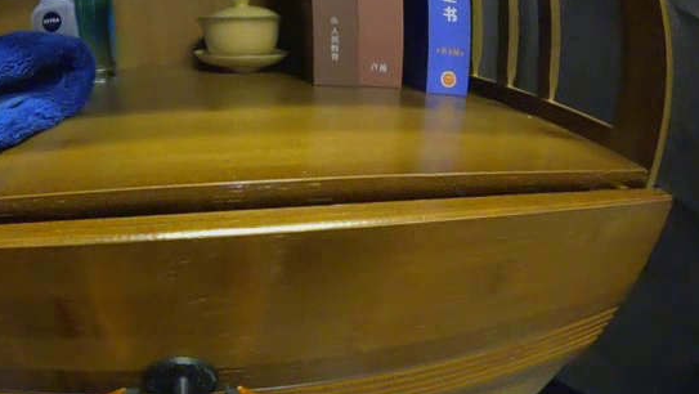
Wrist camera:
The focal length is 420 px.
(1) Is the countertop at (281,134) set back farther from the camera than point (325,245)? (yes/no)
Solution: yes
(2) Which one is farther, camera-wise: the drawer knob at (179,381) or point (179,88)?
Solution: point (179,88)
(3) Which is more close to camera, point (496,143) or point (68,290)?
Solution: point (68,290)
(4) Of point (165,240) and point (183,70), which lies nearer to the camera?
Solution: point (165,240)
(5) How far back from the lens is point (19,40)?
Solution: 16.2 cm
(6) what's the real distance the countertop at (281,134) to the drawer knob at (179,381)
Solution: 11.9 cm
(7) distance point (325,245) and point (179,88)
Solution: 21.9 cm
